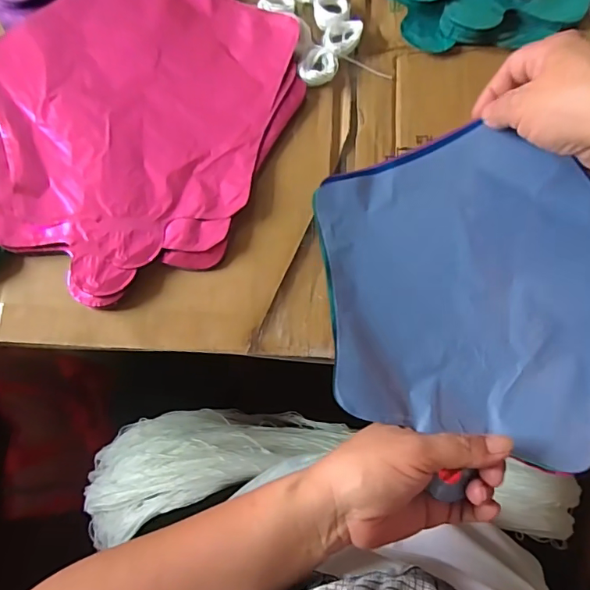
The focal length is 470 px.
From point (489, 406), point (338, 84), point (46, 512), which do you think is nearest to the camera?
point (489, 406)

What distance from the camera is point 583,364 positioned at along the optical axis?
0.29m

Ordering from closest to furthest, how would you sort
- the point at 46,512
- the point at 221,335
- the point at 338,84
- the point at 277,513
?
the point at 277,513, the point at 221,335, the point at 338,84, the point at 46,512

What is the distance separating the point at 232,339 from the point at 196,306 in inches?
1.33

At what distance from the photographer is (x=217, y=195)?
1.141ft

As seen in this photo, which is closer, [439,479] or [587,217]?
[439,479]

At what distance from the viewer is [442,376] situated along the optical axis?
30.3cm

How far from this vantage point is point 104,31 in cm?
40.0

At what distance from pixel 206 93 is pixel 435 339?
0.25 m

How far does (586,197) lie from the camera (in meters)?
0.32

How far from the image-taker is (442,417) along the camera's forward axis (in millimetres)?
290

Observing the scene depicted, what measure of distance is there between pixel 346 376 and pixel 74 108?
288 mm

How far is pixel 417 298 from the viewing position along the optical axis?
0.32 m

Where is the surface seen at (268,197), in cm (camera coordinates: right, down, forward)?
(-1.9, -7.0, 35.4)

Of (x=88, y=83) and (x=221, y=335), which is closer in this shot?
(x=221, y=335)

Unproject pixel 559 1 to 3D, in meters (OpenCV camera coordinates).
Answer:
(0.204, -0.223, 0.376)

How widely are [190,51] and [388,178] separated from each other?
186mm

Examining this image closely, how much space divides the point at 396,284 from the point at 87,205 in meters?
0.23

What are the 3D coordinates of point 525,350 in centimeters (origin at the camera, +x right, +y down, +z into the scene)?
(15.3, 3.7, 30.5)

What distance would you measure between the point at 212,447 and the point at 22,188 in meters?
0.28

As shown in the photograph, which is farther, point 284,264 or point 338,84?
point 338,84

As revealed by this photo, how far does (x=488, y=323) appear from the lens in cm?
31.4

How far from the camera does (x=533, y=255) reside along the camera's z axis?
0.32m
